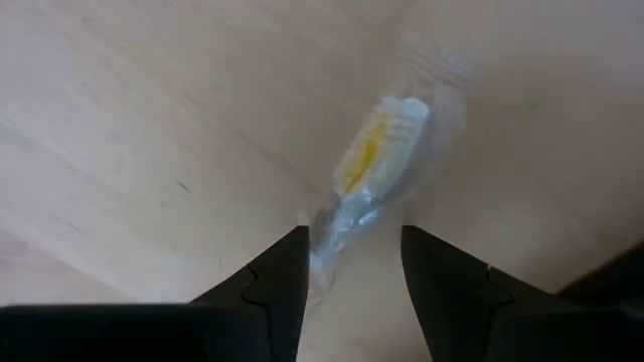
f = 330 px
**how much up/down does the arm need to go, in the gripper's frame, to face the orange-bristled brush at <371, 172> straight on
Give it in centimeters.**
up: 2.2

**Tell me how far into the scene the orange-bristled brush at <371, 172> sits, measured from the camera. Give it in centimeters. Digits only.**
10.4

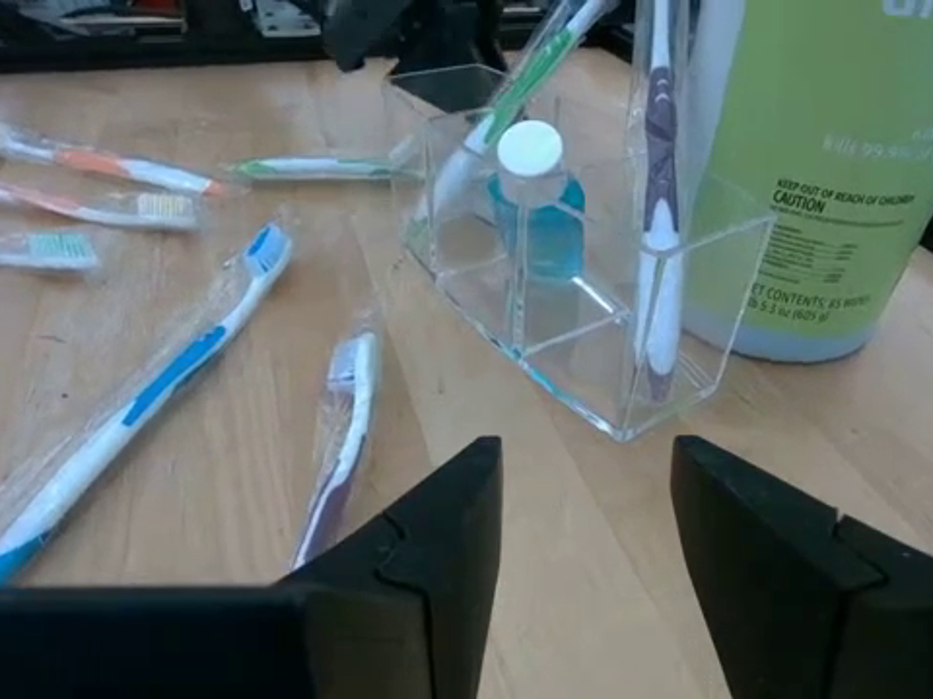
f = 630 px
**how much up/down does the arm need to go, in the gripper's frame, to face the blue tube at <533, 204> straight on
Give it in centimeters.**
up: 2.6

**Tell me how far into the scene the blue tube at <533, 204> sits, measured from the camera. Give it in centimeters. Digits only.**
22.3

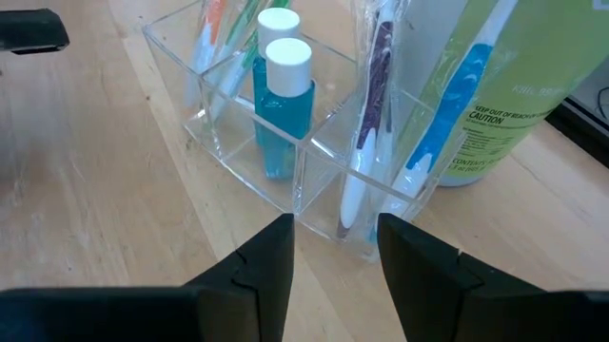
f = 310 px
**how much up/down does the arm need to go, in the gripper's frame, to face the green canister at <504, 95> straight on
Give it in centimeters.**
up: 3.8

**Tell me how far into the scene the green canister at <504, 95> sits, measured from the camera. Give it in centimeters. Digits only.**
15.1

